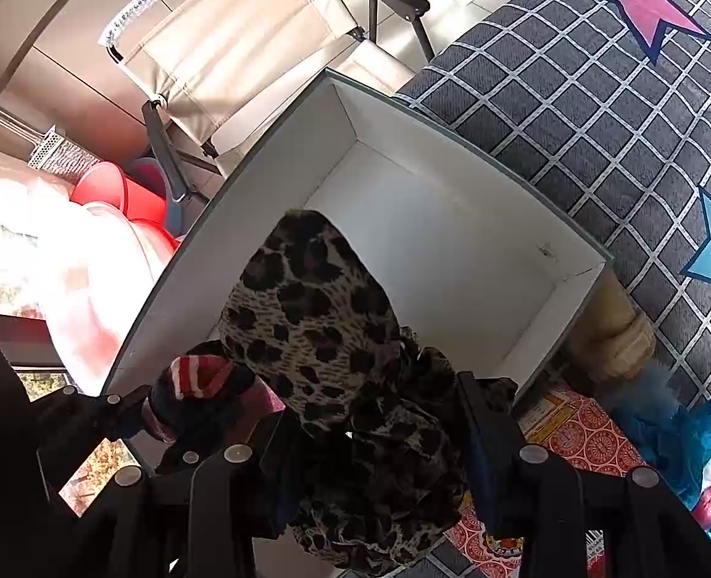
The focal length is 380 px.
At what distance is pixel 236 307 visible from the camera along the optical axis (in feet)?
0.280

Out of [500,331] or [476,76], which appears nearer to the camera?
[500,331]

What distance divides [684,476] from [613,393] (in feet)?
0.290

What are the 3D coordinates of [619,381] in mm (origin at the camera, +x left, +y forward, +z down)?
(-175, 205, 64)

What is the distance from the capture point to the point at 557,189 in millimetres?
266

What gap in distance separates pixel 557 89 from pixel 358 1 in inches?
40.97

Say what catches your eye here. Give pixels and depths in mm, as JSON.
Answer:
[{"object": "leopard cloth", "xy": [323, 319], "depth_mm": 84}]

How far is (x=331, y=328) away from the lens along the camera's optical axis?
0.085 meters

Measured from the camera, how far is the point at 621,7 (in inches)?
10.10

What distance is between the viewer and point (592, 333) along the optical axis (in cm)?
20.8

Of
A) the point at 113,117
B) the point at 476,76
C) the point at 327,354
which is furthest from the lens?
the point at 113,117

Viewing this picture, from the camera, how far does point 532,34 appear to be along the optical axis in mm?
277

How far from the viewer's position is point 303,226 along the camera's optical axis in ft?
0.271

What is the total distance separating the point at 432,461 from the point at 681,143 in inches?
14.13

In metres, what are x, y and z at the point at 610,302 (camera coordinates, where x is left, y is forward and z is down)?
(-0.163, 0.205, 0.010)

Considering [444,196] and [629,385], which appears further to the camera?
[444,196]

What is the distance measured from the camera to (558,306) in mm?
212

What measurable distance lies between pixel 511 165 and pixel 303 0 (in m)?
0.591
